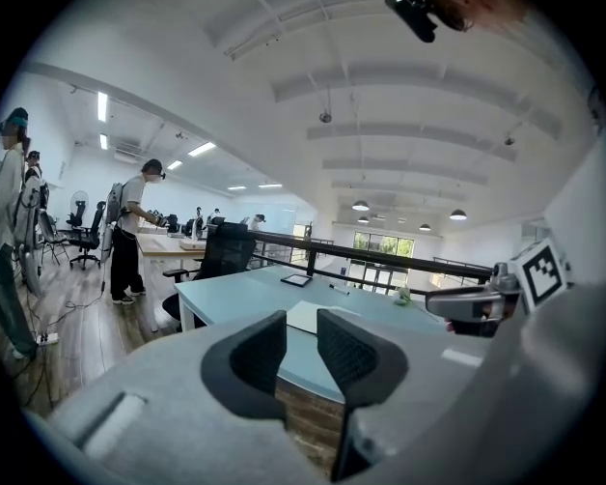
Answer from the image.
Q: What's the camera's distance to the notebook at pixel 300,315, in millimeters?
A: Around 509 millimeters
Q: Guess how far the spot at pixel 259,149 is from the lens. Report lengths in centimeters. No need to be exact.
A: Around 222 centimeters
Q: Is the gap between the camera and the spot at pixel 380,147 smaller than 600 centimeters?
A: Yes
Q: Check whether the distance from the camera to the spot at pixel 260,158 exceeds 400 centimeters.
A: No
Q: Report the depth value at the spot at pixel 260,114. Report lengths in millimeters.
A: Around 1916 millimeters
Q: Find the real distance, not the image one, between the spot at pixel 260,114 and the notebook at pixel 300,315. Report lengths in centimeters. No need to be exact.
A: Around 290 centimeters
